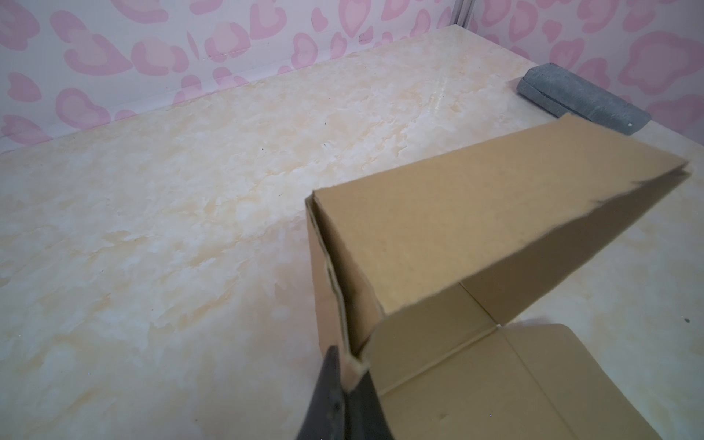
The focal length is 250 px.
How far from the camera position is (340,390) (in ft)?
0.237

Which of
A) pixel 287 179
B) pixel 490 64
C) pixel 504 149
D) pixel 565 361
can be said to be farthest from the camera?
pixel 490 64

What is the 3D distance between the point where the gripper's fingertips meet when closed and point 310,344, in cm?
12.7

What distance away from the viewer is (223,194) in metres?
0.301

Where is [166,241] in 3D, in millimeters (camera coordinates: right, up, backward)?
(-190, -22, -265)

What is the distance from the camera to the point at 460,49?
51.2 cm

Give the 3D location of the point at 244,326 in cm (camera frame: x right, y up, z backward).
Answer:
(-8.7, -8.8, -21.7)

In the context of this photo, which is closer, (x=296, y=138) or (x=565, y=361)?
(x=565, y=361)

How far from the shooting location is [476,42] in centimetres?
53.3

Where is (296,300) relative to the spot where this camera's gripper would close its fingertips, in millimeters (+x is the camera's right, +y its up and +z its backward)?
(-42, -19, -136)

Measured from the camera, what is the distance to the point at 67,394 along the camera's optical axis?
19.1 centimetres

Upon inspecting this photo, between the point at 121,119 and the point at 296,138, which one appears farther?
the point at 121,119

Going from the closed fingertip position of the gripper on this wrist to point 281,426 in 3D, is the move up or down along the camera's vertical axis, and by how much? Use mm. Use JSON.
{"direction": "down", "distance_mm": 90}

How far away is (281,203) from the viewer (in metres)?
0.293

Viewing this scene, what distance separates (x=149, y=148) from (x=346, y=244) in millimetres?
402

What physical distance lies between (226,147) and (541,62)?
2.108 ft

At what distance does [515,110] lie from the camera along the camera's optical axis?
0.393 m

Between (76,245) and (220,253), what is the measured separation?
159 millimetres

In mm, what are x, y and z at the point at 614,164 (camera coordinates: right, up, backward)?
(113, 21, -102)

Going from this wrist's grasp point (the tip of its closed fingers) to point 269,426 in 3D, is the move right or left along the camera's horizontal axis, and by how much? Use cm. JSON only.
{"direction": "left", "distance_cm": 5.3}

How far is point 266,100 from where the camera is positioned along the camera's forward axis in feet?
1.356

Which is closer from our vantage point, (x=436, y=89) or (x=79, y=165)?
(x=79, y=165)

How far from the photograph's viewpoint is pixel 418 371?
19.6cm

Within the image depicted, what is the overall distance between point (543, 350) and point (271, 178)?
12.53 inches

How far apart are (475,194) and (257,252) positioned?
22.1 cm

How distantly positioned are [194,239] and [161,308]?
0.229 feet

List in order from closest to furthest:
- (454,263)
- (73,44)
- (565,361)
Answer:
(454,263) < (565,361) < (73,44)
